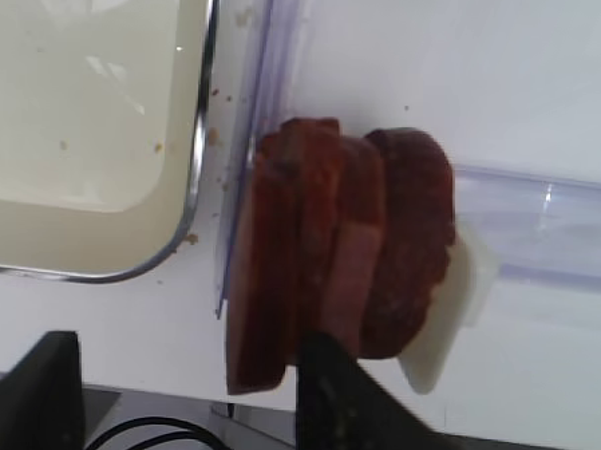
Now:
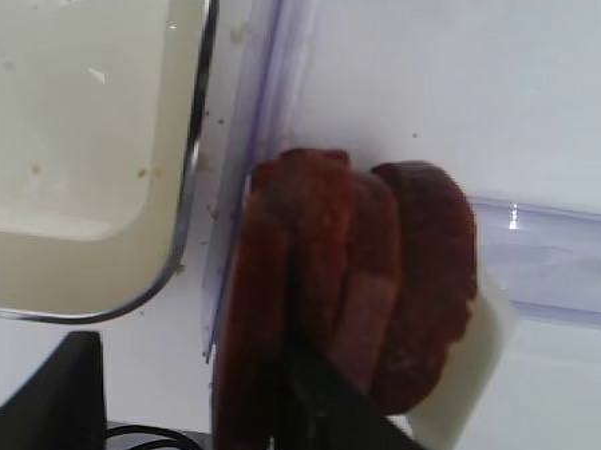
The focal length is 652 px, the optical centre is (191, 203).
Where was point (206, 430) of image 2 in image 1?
[221, 398]
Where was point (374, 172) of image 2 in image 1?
[366, 137]
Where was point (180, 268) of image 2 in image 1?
[193, 238]
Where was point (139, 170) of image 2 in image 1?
[155, 145]
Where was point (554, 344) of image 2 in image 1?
[550, 312]
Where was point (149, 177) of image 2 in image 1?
[164, 151]
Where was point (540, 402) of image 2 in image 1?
[539, 371]
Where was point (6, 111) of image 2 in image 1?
[36, 92]
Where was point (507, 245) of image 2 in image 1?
[501, 212]
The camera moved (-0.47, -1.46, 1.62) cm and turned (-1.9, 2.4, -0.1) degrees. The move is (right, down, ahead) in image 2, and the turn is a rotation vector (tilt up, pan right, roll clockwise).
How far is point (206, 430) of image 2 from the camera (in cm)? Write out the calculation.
Same point in image 1: (221, 398)
Lens distortion: small
Without the rotation = (221, 398) rotated by (1.9, -2.4, 0.1) degrees = (193, 375)
Parallax in y = 375 - 430 = -55 px
Pixels from centre = 375 - 203 = 172 px
Depth = (focal length × move down - pixels from centre × move ahead) / parallax = (652 × (-1.46) - 172 × 1.62) / (-55) = (-951.92 - 278.64) / (-55) = -1230.56 / (-55) = 22.4 cm
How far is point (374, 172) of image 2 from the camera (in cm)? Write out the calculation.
Same point in image 1: (366, 137)
Lens distortion: small
Without the rotation = (366, 137) rotated by (1.9, -2.4, 0.1) degrees = (338, 116)
Parallax in y = 116 - 172 = -56 px
Pixels from centre = 116 - 203 = -87 px
Depth = (focal length × move down - pixels from centre × move ahead) / parallax = (652 × (-1.46) - (-87) × 1.62) / (-56) = (-951.92 - (-140.94)) / (-56) = -810.98 / (-56) = 14.5 cm
